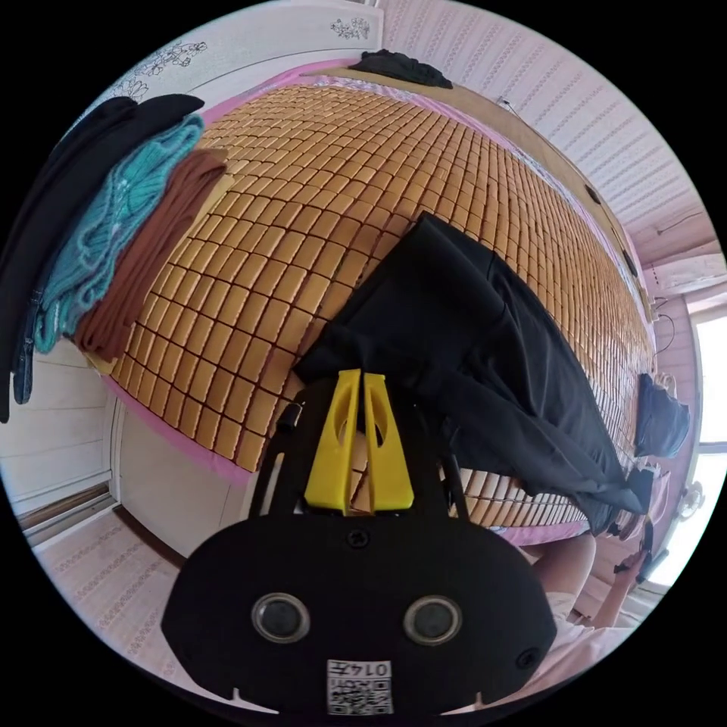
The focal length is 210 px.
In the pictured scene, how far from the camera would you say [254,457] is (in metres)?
0.17

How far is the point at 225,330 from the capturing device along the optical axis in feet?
0.58

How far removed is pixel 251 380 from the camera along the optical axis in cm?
17.7

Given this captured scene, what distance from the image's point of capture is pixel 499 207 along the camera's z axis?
248 millimetres

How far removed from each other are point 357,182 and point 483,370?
277mm

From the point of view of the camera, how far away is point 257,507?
56mm

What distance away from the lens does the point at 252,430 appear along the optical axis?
0.568 feet

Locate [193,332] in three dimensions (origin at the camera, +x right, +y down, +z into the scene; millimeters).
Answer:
(-173, -38, 172)

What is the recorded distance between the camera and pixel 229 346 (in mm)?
176

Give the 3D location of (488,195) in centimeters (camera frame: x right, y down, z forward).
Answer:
(20.3, -28.9, 24.7)

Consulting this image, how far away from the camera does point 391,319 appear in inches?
7.95

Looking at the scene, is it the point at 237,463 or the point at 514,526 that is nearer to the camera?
the point at 237,463

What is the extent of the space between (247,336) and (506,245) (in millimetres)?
354

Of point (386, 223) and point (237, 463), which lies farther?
point (386, 223)

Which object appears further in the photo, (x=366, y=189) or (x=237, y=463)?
(x=366, y=189)

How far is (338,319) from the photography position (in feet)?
0.63

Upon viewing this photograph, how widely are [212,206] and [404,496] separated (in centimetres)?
34.3

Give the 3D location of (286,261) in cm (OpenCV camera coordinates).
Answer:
(-7.9, -10.8, 18.9)

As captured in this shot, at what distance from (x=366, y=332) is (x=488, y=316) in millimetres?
135

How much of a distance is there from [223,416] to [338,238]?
21.0 cm

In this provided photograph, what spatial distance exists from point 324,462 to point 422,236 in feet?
0.75
